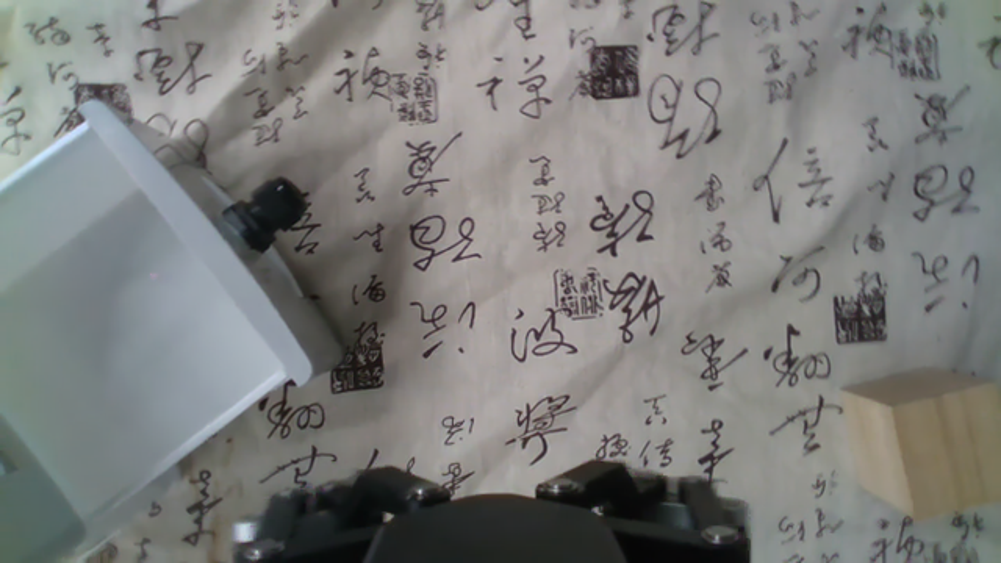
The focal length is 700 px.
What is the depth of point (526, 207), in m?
0.426
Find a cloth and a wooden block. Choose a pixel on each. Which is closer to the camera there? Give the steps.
Cloth: at (645, 235), depth ≈ 42.7 cm
Wooden block: at (923, 415), depth ≈ 37.2 cm
Comparison: 37.2 < 42.7
Closer: wooden block
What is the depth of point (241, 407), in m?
0.341
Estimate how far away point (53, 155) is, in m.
0.338
